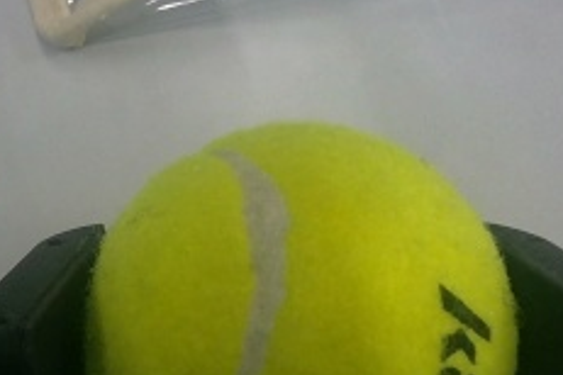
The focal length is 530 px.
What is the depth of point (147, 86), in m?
0.145
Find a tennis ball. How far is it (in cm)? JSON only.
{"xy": [303, 329], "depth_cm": 6.4}
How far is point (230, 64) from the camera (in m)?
0.145
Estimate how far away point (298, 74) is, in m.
0.144
